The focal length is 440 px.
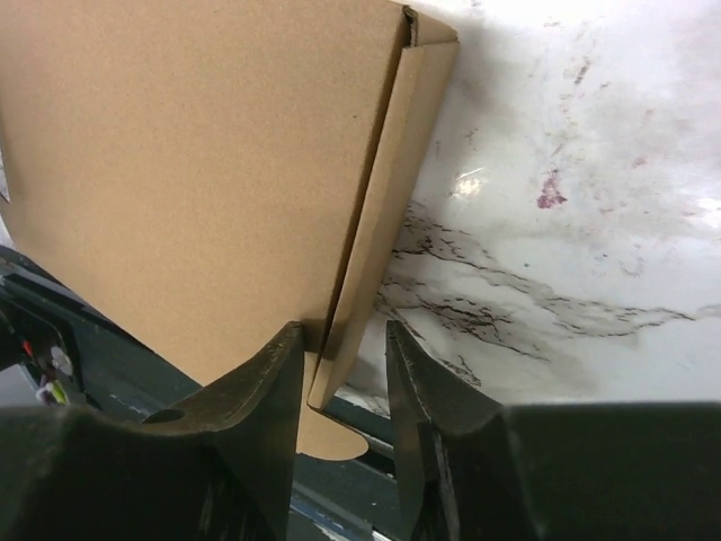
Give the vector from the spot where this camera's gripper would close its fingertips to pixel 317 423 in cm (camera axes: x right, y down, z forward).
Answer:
(-1.2, 3.7, 1.8)

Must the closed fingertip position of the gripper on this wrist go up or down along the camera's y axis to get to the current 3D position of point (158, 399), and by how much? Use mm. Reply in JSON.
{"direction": "down", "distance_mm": 72}

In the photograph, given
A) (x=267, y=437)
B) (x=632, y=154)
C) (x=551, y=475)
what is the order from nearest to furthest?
(x=551, y=475)
(x=267, y=437)
(x=632, y=154)

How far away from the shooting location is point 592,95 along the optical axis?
0.11 m

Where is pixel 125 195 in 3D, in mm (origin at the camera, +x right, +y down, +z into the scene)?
(-93, -30, 172)

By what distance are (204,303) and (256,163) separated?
6.5cm

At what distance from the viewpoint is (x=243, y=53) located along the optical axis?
12.0 centimetres

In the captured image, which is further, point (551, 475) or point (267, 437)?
point (267, 437)

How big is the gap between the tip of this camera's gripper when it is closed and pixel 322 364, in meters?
0.01

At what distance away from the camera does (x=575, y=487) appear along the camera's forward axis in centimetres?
3.0

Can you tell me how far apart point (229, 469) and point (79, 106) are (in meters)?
0.16

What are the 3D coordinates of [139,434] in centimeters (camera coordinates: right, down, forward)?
(-2.1, 1.5, 4.2)

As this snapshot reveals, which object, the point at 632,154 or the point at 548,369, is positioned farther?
the point at 548,369

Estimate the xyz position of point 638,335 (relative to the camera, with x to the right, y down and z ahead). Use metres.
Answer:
(0.078, 0.018, 0.125)

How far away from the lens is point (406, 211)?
14.9 cm

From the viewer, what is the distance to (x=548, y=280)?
0.13 m

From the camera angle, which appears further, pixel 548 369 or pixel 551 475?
pixel 548 369

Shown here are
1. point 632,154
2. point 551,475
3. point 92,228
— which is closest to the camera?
point 551,475

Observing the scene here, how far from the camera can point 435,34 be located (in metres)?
0.11

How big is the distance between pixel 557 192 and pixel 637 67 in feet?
0.11

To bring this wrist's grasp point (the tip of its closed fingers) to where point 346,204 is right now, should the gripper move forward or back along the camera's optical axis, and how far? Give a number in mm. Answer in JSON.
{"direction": "back", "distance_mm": 27}

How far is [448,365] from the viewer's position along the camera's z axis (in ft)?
0.54

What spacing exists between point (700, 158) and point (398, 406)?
0.09m

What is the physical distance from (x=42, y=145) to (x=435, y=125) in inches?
6.78

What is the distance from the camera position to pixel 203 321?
0.17 meters

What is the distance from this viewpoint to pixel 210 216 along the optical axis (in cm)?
15.1

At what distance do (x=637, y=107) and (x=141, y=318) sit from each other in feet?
0.65
